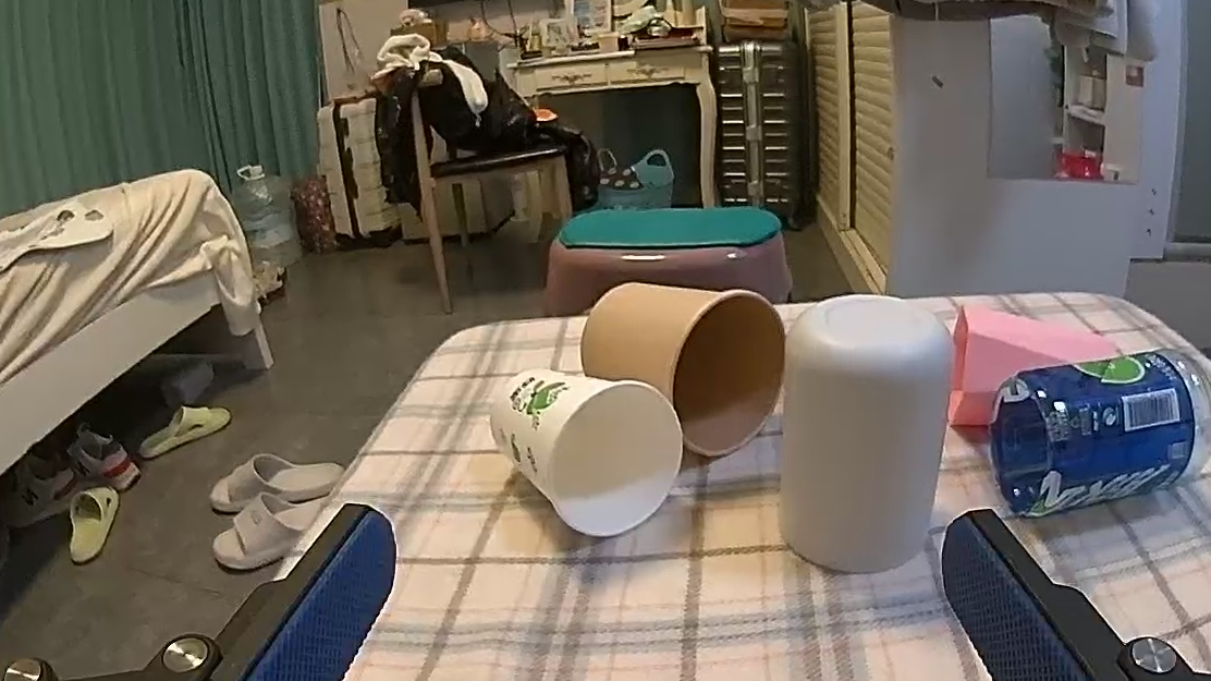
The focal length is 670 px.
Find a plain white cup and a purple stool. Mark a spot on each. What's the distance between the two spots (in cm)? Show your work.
Plain white cup: at (864, 433), depth ≈ 23.9 cm
Purple stool: at (671, 256), depth ≈ 83.8 cm
Gap in the image plane ≈ 14.0 cm
Depth gap = 83.8 - 23.9 = 59.9 cm
Total distance = sqrt(gap in the image plane^2 + depth gap^2) = sqrt(14.0^2 + 59.9^2) = 61.5 cm
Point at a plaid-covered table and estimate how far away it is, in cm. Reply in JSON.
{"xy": [693, 667], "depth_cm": 22.3}
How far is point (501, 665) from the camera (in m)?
0.23
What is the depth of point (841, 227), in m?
2.11
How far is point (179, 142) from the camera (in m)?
2.82
